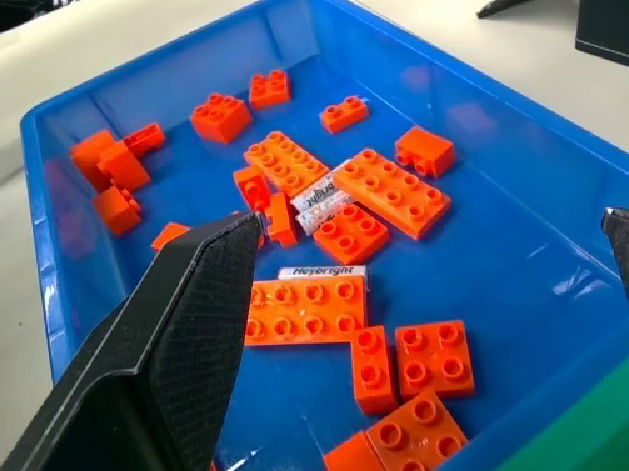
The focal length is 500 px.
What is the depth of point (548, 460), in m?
0.114
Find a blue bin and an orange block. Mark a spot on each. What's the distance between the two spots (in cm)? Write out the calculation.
Blue bin: pixel (518, 261), depth ≈ 22.9 cm
Orange block: pixel (412, 205), depth ≈ 25.0 cm
Difference across the image ≈ 5.4 cm
Depth difference = 25.0 − 22.9 = 2.1 cm
Straight-line distance = √(difference across the image² + depth difference²) = √(5.4² + 2.1²) = 5.8 cm
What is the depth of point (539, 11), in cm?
39.0
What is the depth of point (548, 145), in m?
0.215
